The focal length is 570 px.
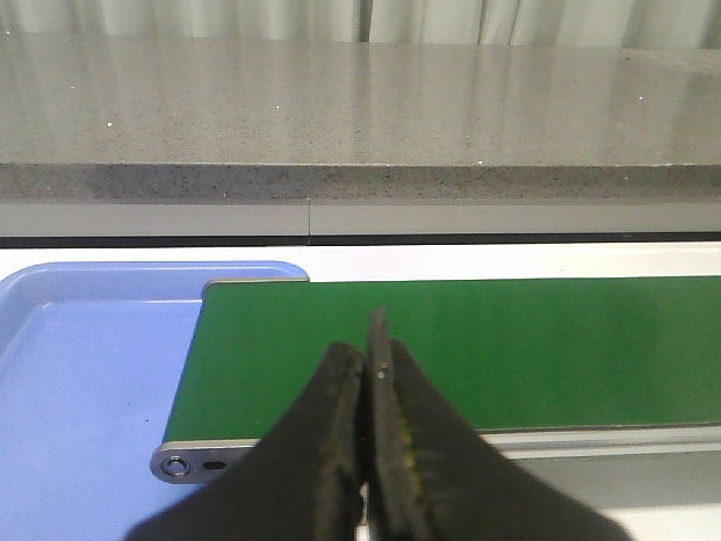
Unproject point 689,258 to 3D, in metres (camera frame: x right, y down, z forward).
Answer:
(0.357, -0.014, 0.625)

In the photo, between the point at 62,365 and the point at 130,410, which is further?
the point at 62,365

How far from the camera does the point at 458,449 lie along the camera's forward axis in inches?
2.87

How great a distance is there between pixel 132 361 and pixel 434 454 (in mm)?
420

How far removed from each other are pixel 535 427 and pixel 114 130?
1.696ft

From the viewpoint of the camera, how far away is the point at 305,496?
0.06 metres

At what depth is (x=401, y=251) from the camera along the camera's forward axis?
23.87 inches

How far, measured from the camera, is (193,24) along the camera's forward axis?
1.04m

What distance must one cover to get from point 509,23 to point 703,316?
0.86m

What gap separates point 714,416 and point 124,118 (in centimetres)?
61.5

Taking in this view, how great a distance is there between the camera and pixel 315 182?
1.863ft

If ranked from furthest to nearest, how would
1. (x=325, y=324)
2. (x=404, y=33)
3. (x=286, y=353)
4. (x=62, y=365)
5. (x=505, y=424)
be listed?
(x=404, y=33) → (x=62, y=365) → (x=325, y=324) → (x=286, y=353) → (x=505, y=424)

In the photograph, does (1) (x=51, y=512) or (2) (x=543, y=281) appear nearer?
(1) (x=51, y=512)

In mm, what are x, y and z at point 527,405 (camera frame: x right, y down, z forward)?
(97, 78, 335)

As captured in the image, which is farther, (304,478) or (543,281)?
(543,281)

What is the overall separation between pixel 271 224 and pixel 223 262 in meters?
0.09

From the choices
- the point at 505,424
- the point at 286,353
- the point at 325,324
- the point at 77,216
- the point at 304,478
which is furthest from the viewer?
the point at 77,216

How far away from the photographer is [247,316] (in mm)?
396

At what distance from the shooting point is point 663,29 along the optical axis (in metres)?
1.15

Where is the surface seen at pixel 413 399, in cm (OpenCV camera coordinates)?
(0.8, 1.9, 8.7)

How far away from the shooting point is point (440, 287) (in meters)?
0.43

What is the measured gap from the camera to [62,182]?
548 mm

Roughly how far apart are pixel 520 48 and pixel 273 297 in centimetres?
88.3
